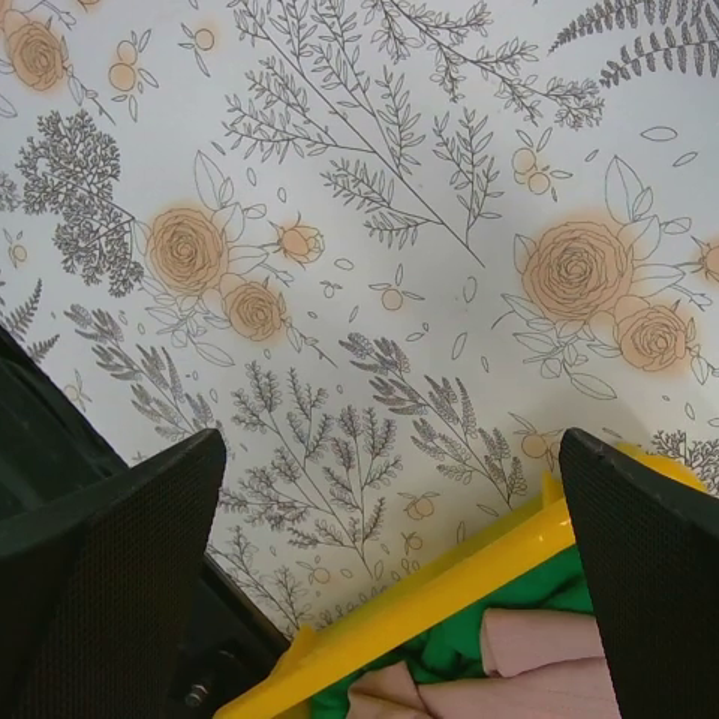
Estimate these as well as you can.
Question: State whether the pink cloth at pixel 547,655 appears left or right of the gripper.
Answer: right

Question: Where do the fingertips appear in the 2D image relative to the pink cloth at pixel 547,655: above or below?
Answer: above

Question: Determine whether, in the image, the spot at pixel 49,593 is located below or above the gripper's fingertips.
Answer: below

